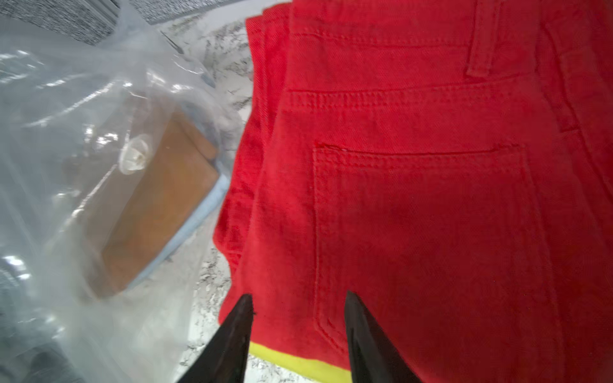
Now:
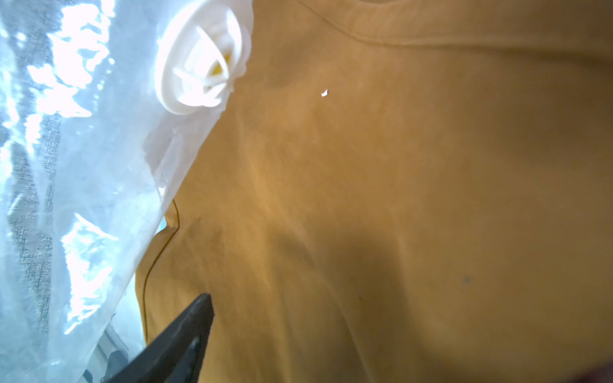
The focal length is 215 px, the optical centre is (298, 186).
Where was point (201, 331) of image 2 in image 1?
on the gripper
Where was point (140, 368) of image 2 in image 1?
on the gripper
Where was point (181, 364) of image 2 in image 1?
on the gripper
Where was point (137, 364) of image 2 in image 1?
on the gripper
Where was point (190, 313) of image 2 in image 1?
on the gripper
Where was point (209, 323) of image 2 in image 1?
on the gripper
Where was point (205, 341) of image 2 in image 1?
on the gripper
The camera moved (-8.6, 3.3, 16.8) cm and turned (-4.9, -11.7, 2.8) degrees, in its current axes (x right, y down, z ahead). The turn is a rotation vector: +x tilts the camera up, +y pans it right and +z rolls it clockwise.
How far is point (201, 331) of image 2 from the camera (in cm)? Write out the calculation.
In image 1: it moves with the camera, so can't triangulate
Depth ≈ 8.7 cm
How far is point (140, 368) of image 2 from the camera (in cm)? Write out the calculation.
In image 1: it moves with the camera, so can't triangulate
Depth ≈ 6.0 cm
